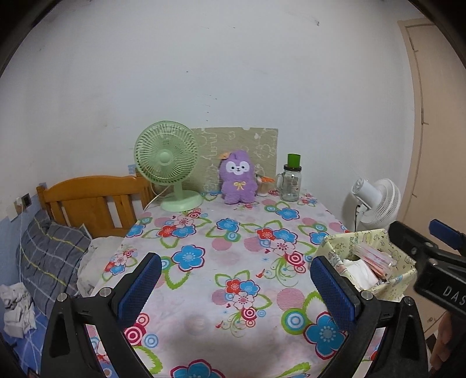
I'd like the distance from the camera to the wooden bed headboard. In mm, please.
approximately 709 mm
Estimate how far from the lens the green desk fan at <165, 149> is. In mm, please.
approximately 495 mm
What's the camera's distance to the white fan at <381, 198>? In mm, please.
approximately 670 mm
Exceeds 300 mm in width: the purple plush toy? Write 1 for yes and 0 for no.
0
